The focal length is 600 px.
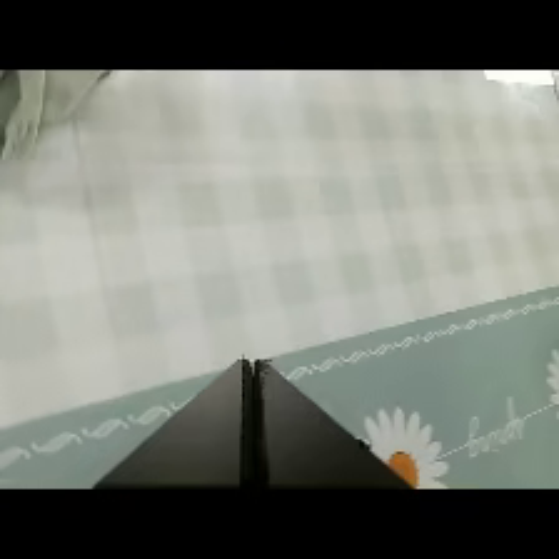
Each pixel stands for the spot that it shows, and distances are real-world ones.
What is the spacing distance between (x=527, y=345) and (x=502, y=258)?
105 millimetres

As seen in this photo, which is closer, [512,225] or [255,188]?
[255,188]

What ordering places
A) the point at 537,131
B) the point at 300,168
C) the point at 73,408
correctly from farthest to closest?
1. the point at 537,131
2. the point at 300,168
3. the point at 73,408

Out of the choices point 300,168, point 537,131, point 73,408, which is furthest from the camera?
point 537,131

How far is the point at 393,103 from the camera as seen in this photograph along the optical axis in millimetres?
657

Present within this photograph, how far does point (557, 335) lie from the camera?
0.727 meters

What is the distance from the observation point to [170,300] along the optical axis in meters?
0.470

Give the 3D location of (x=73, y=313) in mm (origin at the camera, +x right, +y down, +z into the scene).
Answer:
(-134, 17, 428)

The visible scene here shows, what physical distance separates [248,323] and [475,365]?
0.919ft

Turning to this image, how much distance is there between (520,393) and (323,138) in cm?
35.7

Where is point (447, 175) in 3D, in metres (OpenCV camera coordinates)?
(0.214, -0.130, 0.684)

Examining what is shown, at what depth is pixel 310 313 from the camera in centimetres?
54.0

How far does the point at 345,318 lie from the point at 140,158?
0.233 metres

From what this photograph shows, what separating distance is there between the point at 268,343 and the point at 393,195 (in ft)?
0.749

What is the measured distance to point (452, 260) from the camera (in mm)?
657

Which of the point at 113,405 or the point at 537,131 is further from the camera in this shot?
the point at 537,131

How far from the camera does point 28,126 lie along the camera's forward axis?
0.417 meters

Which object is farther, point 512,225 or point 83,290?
point 512,225

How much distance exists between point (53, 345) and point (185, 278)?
0.116 metres

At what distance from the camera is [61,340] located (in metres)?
0.421

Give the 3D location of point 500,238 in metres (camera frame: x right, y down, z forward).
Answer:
(0.284, -0.061, 0.710)

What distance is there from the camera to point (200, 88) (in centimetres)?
52.0

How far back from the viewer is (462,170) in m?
0.700
